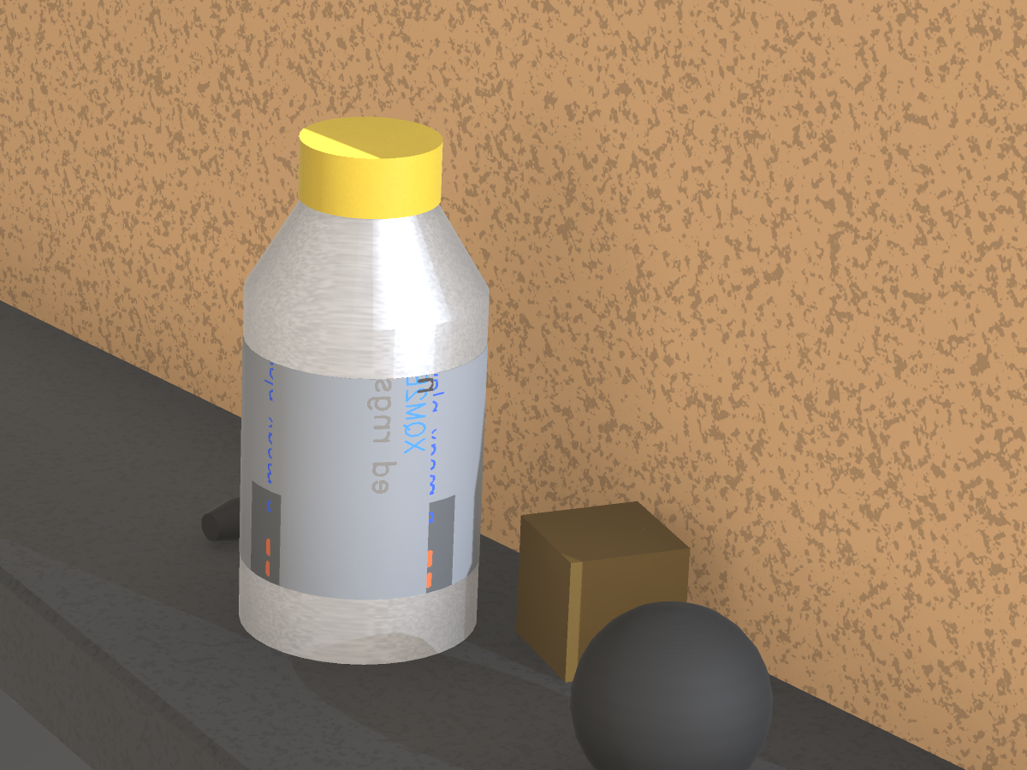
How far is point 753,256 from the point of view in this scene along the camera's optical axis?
31.64 inches

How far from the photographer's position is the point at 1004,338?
0.754 metres

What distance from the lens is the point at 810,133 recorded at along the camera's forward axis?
0.783 meters

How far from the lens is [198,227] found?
95.4cm

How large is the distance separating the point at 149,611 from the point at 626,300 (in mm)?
124

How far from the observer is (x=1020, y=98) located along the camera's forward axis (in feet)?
2.422

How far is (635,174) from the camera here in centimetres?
82.7

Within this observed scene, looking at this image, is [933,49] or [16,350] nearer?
[933,49]

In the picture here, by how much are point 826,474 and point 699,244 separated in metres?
0.056

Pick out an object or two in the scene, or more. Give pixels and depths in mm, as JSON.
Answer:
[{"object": "cube", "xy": [591, 575], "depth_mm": 812}]

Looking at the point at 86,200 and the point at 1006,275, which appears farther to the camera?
the point at 86,200

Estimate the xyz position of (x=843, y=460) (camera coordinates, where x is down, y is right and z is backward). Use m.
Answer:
(0.016, 0.068, -0.796)

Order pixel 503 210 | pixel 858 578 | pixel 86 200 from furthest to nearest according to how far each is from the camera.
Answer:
1. pixel 86 200
2. pixel 503 210
3. pixel 858 578

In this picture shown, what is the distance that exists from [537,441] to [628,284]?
0.052 meters

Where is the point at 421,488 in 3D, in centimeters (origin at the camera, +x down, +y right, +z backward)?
(2.2, -1.9, -81.2)

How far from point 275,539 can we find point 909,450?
0.137m

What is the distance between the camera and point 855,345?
30.95 inches

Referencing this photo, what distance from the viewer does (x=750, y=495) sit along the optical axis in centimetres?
81.9
